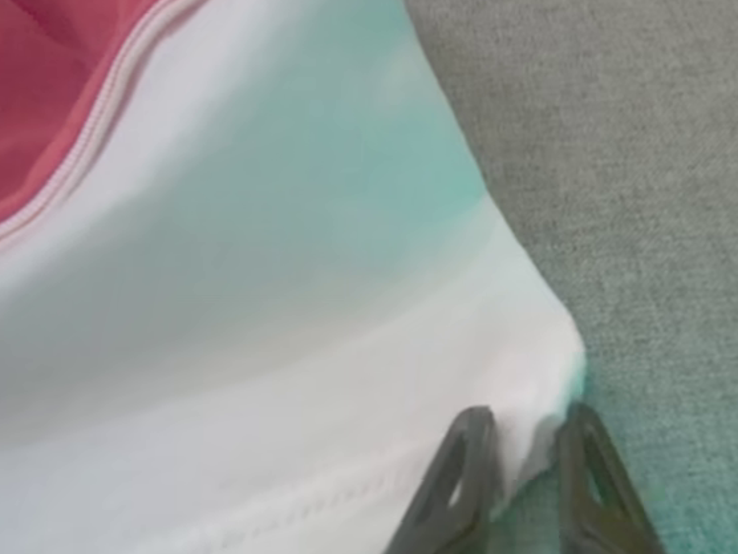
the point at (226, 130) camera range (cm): 11
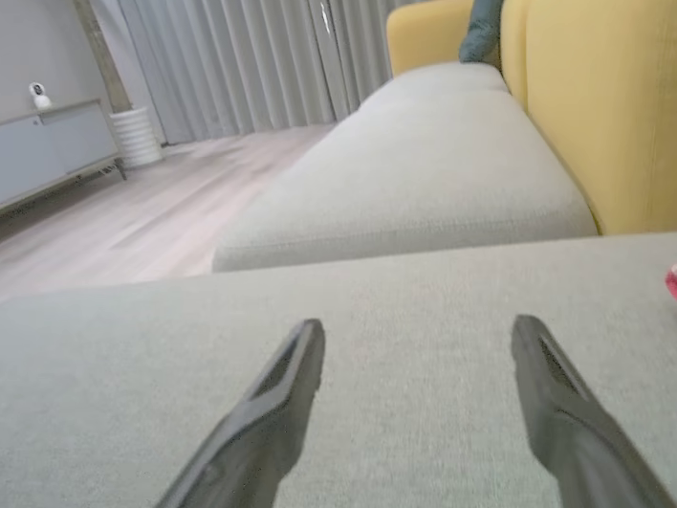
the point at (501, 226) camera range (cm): 60
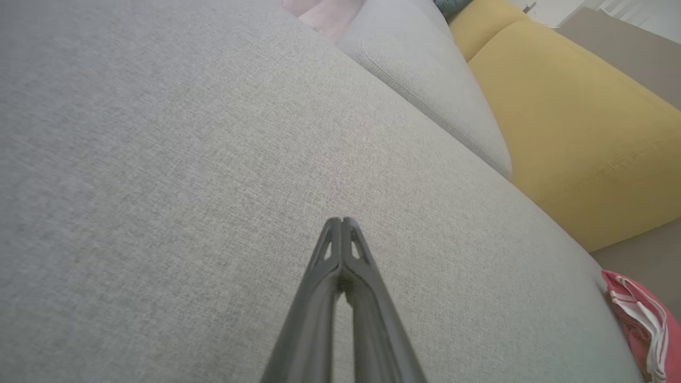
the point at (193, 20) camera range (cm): 23
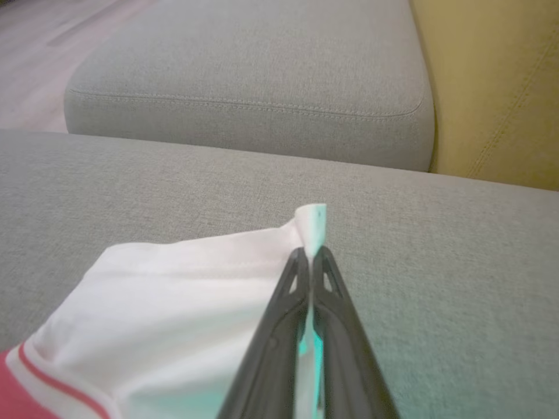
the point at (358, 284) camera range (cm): 16
